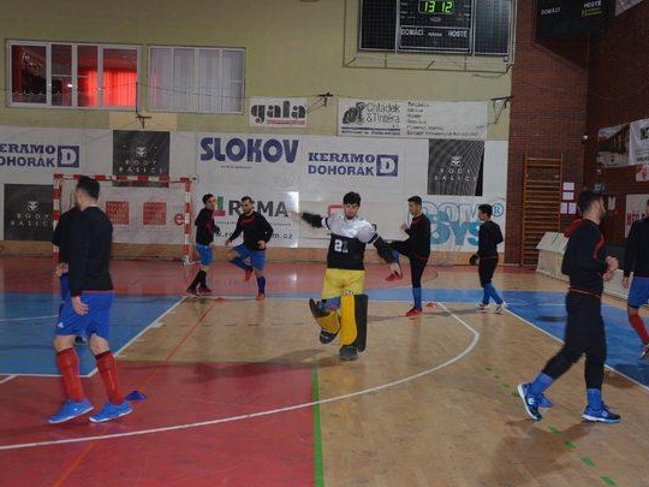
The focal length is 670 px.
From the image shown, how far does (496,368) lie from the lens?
812 cm

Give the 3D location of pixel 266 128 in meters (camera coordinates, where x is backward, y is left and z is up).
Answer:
(-21.98, 1.92, 3.79)

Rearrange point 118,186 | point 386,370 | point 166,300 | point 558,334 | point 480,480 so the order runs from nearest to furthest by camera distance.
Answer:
point 480,480 < point 386,370 < point 558,334 < point 166,300 < point 118,186

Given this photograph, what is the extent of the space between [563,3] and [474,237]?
796cm

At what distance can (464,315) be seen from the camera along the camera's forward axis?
39.5 ft

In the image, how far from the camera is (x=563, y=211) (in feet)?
73.8

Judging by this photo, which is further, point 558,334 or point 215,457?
point 558,334

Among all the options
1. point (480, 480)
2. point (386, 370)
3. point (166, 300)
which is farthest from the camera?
point (166, 300)

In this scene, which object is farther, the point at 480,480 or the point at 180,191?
the point at 180,191

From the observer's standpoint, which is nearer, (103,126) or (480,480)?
(480,480)

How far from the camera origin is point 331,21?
21860 mm

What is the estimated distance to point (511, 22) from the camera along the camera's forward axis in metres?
21.8

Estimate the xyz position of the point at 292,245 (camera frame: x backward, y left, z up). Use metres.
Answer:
(-22.10, 1.06, -0.08)

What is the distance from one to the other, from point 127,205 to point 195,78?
4678 millimetres

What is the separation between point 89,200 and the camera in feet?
18.9

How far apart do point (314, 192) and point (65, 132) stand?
8.33 meters

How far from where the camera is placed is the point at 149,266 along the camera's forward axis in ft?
64.5

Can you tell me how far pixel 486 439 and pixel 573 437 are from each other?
0.78m

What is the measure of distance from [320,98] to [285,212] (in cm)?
392

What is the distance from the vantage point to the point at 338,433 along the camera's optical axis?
5585 mm

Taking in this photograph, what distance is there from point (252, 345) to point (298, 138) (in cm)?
1382

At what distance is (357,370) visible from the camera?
7821mm

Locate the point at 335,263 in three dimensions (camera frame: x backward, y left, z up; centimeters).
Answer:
(-834, -14, -26)
